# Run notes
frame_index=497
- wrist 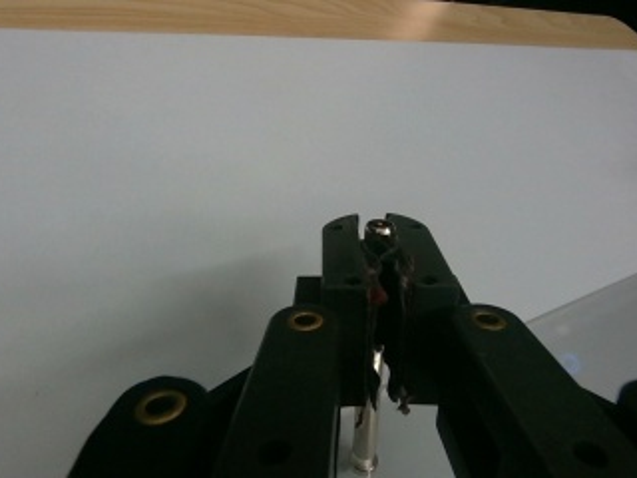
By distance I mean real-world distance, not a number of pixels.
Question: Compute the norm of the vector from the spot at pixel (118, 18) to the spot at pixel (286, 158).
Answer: ~5.1 in

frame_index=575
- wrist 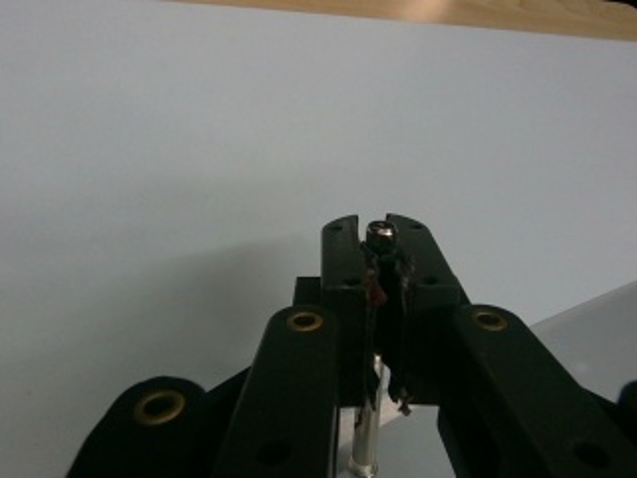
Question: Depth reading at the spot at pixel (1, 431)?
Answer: ~3.9 in

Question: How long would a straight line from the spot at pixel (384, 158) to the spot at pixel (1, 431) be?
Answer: ~6.0 in

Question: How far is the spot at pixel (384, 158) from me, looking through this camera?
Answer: ~7.3 in

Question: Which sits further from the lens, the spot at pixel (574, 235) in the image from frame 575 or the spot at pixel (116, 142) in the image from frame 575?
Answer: the spot at pixel (574, 235) in the image from frame 575

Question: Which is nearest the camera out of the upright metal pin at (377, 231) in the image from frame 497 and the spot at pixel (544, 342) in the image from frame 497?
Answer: the upright metal pin at (377, 231) in the image from frame 497

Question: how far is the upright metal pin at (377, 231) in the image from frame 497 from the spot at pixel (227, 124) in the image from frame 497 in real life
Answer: ~4.1 in

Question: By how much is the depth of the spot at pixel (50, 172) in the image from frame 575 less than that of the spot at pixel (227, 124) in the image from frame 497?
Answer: 1.9 in

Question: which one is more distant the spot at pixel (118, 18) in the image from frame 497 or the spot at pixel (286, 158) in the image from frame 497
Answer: the spot at pixel (118, 18) in the image from frame 497

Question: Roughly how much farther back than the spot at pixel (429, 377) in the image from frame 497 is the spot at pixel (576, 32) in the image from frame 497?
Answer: ~13.5 in

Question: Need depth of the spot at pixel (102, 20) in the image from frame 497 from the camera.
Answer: ~8.7 in

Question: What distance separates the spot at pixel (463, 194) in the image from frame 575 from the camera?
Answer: ~7.5 in

